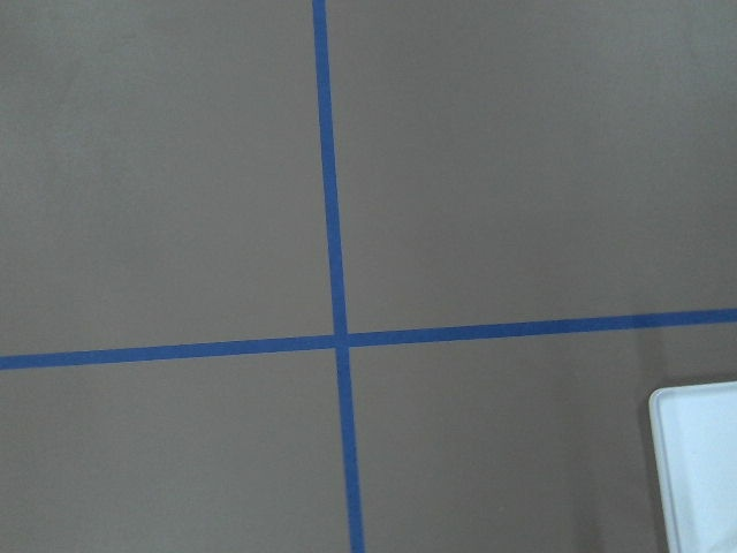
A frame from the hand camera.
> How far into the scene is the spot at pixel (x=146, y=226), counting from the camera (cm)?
40.8cm
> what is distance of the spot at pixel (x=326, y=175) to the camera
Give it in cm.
40.6cm
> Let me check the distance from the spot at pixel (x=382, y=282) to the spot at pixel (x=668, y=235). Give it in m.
0.212m
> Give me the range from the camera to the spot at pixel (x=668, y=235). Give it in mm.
393mm
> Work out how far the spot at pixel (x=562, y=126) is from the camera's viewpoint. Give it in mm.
403mm
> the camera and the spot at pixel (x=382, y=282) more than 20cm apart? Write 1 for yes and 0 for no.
1
